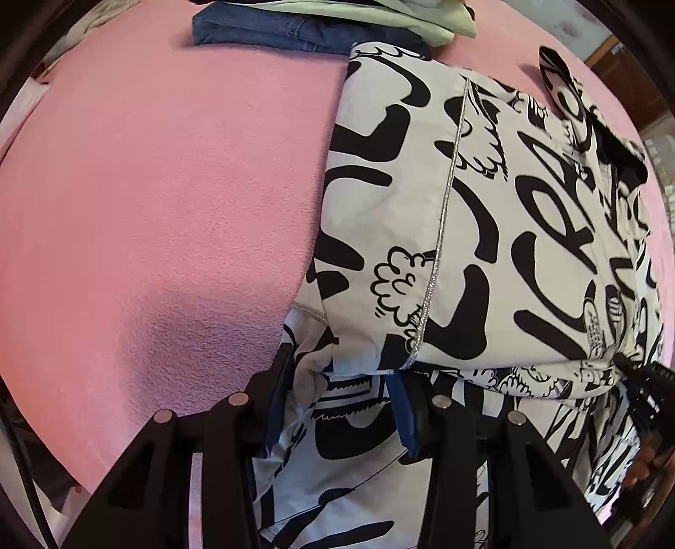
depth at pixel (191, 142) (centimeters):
15
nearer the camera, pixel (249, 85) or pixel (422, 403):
pixel (422, 403)
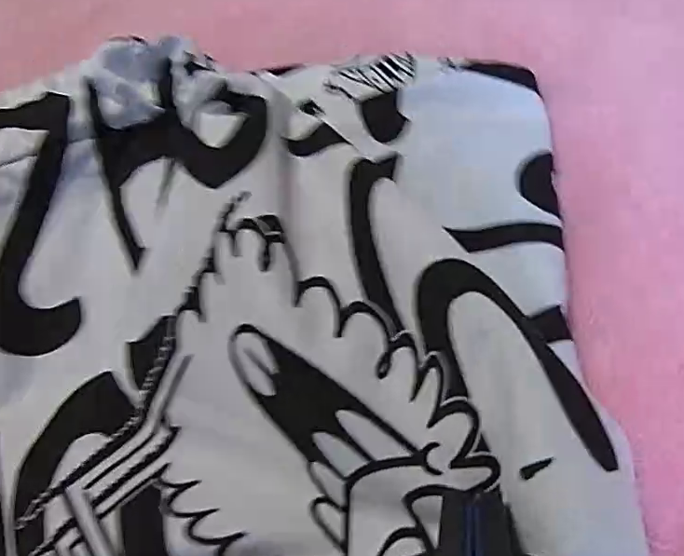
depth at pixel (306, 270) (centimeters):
17
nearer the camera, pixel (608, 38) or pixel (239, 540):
pixel (239, 540)
